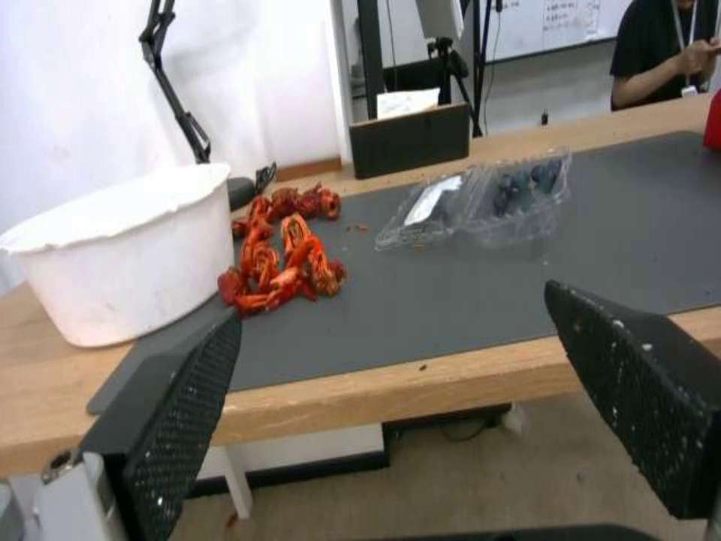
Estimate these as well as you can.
The spot at pixel (296, 22) and the spot at pixel (662, 82): how much farther off is the second one? In inches, please.
35
The spot at pixel (713, 400) and the spot at pixel (400, 502): how much farther off is the second one? In inches, please.
40
The spot at pixel (304, 22) and the spot at pixel (220, 494): how much farther off is the second one? In inches, please.
17
What distance separates the spot at pixel (633, 393) from the camera? In inches, please.
3
